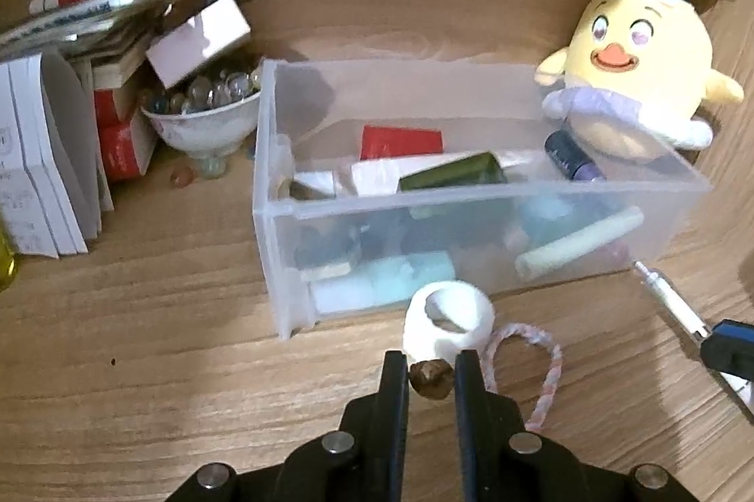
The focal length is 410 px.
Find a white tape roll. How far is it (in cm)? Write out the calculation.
Position in the image: (461, 303)
Opposite edges: (404, 320), (493, 323)
Span in the image = √((493 − 404)² + (323 − 320)²) = 89 px
True span ≈ 3.9 cm
Distance = focal length × true span ÷ span in the image = 410 × 3.9 ÷ 89 = 18.0 cm
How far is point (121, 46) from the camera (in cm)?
16.9
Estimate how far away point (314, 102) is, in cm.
26.2
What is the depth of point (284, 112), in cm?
26.0
